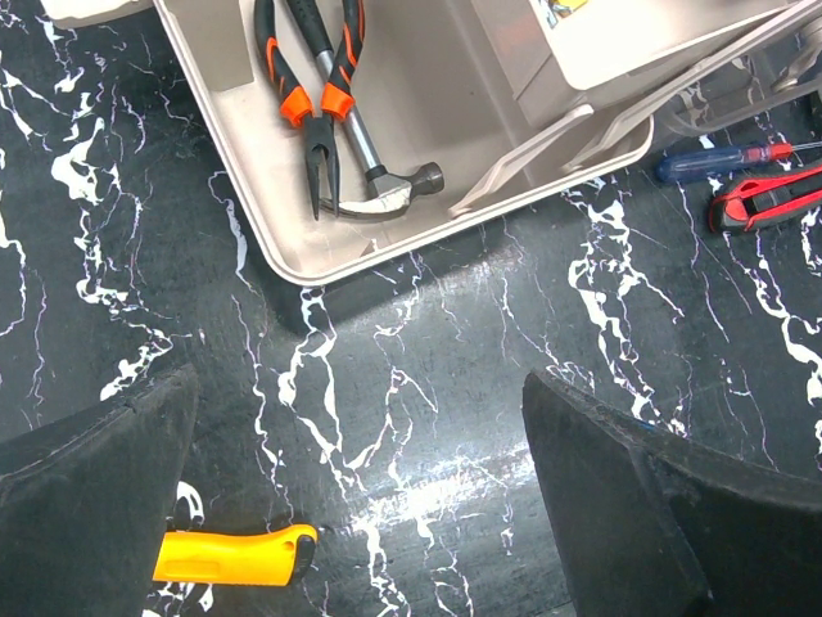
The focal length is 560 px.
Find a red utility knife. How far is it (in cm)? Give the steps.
Position in the image: (763, 199)
Endpoints: (791, 171), (803, 213)
Apparent span = √((803 - 791)² + (213 - 171)²) = 44 px
Physical span ≈ 3.2 cm
Depth = focal length · physical span / apparent span = 560 · 3.2 / 44 = 40.7 cm
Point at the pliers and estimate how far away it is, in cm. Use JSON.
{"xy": [337, 103], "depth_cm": 34.7}
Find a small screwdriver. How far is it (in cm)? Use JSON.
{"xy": [683, 167], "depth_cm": 39.9}
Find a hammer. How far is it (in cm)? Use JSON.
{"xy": [393, 192], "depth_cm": 36.0}
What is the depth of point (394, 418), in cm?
36.1
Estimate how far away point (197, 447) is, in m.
0.343
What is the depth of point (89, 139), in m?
0.359
